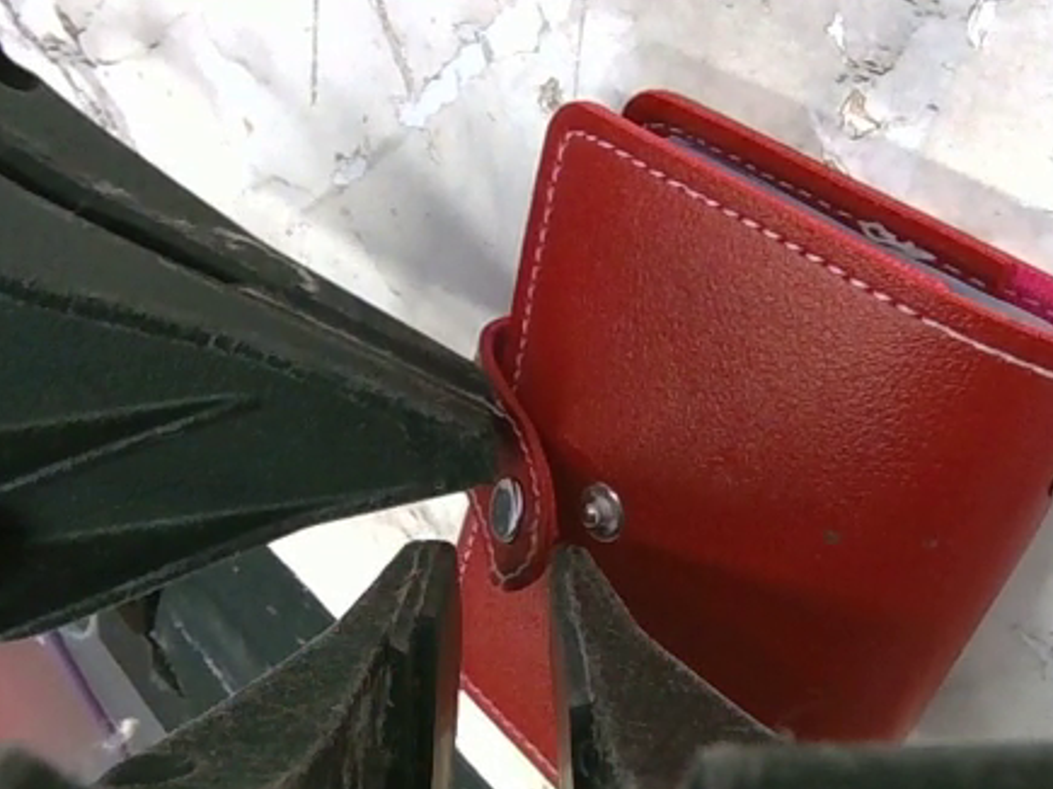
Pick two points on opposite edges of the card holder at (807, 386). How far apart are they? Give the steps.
Actual span ~ 7.6 cm
Edge pixels: (487, 371), (984, 611)
Span in the image = sqrt((984 - 487)**2 + (611 - 371)**2) = 552 px
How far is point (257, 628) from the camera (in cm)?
30.0
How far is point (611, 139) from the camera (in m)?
0.13
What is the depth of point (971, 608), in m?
0.12
